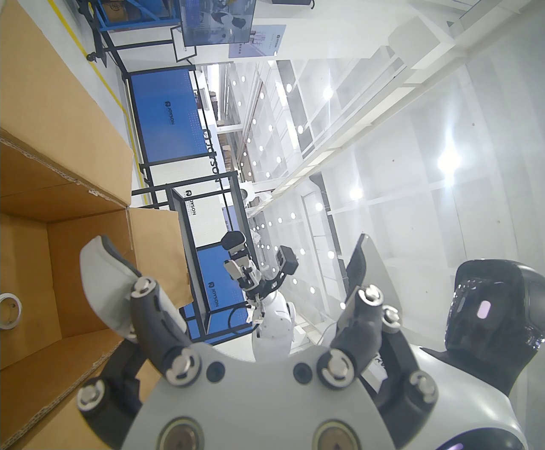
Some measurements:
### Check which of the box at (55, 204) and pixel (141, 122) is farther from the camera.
pixel (141, 122)

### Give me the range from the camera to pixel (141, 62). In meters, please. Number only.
2.97

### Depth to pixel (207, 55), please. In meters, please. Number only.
2.77

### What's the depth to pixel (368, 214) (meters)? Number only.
4.50

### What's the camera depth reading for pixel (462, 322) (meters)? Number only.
0.40

